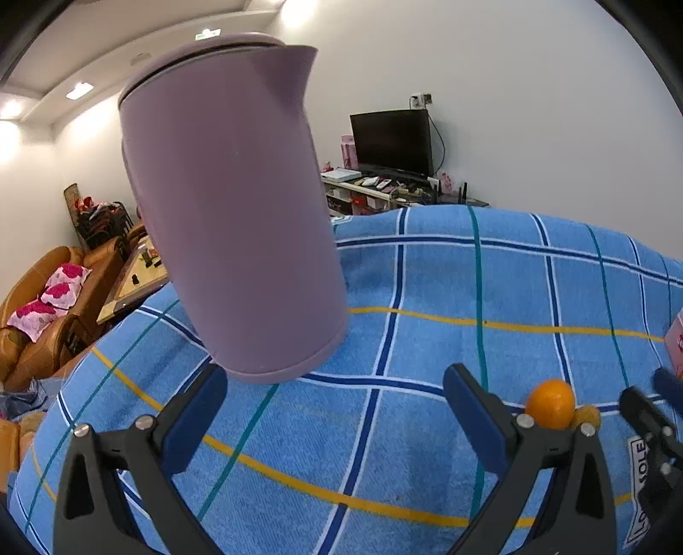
How far from the camera would you say the spot at pixel x=325, y=353 is? Measure in cm. Tell me briefly. The spot at pixel x=325, y=353 sits about 20.0 cm away.
i need the depth for the spot at pixel x=249, y=120
Measure in cm. Tell me briefly. Around 10.3 cm.
Give me the range from the camera to the spot at pixel x=250, y=473. Measure in cm. Tell me briefly. It's about 12.8 cm away.
Tell me how far into the scene the spot at pixel x=434, y=497 sits, measured from the camera. Measure in cm. Tell me briefly. That's 9.8 cm.
